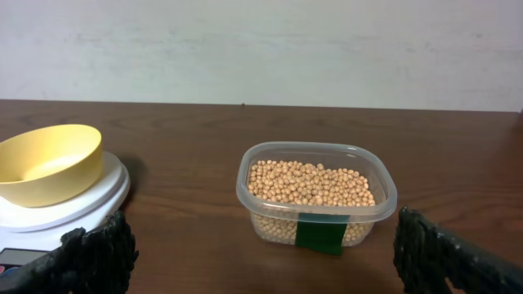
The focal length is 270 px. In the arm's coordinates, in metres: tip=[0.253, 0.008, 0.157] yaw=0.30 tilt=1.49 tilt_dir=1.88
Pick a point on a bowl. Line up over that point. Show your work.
Bowl: at (51, 162)
Where the gripper would land: below the picture
Gap right in the picture ≈ -0.269 m
Gap up in the picture ≈ 0.214 m
Picture right, in the arm's axes = (cos(yaw), sin(yaw)) = (cos(0.30), sin(0.30)) = (0.955, 0.296)
Picture up, in the arm's axes = (-sin(yaw), cos(yaw)) = (-0.296, 0.955)
Move = gap right · picture right + gap up · picture up = -0.269 · (0.955, 0.296) + 0.214 · (-0.296, 0.955) = (-0.320, 0.125) m
Goal = tip + move = (0.253, 0.008) + (-0.320, 0.125) = (-0.067, 0.133) m
Distance to move = √((-0.320)² + 0.125²) = 0.344 m
Lined up before the move (within 0.02 m)? 0.344 ≥ 0.02, so no
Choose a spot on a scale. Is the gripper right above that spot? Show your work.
Scale: at (33, 227)
Where the gripper would land: below the picture
Gap right in the picture ≈ -0.238 m
Gap up in the picture ≈ 0.129 m
Picture right, in the arm's axes = (cos(yaw), sin(yaw)) = (cos(0.30), sin(0.30)) = (0.955, 0.296)
Picture up, in the arm's axes = (-sin(yaw), cos(yaw)) = (-0.296, 0.955)
Move = gap right · picture right + gap up · picture up = -0.238 · (0.955, 0.296) + 0.129 · (-0.296, 0.955) = (-0.265, 0.053) m
Goal = tip + move = (0.253, 0.008) + (-0.265, 0.053) = (-0.012, 0.061) m
Distance to move = √((-0.265)² + 0.053²) = 0.270 m
Lined up (within 0.02 m)? 0.270 ≥ 0.02, so no
